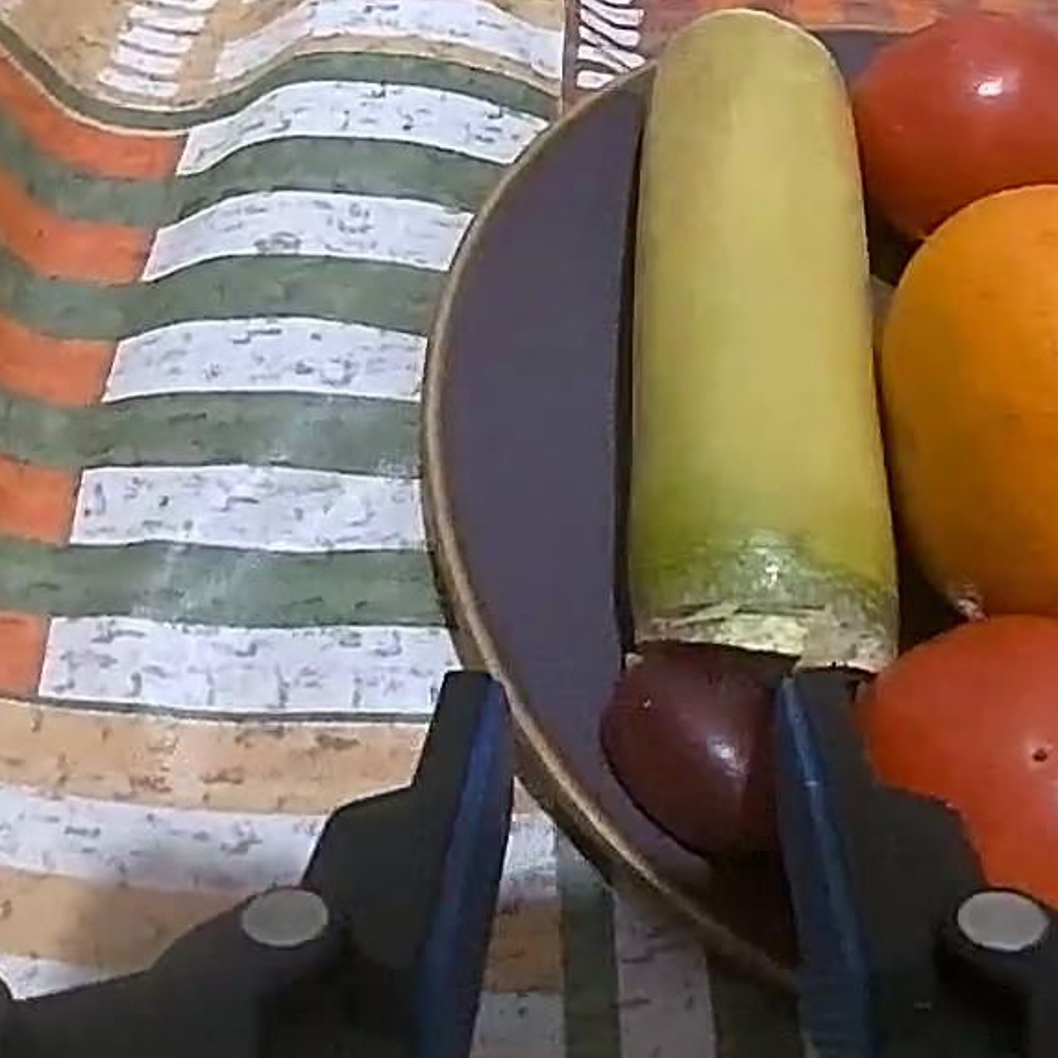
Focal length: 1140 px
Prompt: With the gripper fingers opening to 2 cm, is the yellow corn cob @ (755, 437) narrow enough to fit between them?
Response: No

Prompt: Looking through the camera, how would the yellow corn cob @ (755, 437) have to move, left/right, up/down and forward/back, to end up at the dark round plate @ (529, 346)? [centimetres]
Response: Left by 3.1 cm; up by 1.3 cm; forward by 2.5 cm

